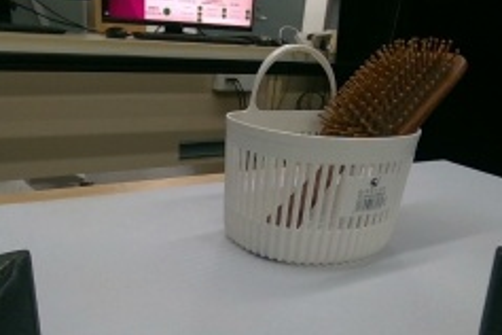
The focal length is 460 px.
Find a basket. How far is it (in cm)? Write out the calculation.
Position in the image: (314, 185)
Endpoints: (228, 135), (403, 186)
Size in pixels = √((403 - 228)² + (186 - 135)²) = 182 px
Real size ≈ 14.0 cm
Distance from the camera = focal length × real size / size in pixels = 460 × 14.0 / 182 = 35.4 cm
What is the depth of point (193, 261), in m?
0.355
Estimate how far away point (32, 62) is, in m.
1.043
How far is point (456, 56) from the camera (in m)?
0.385
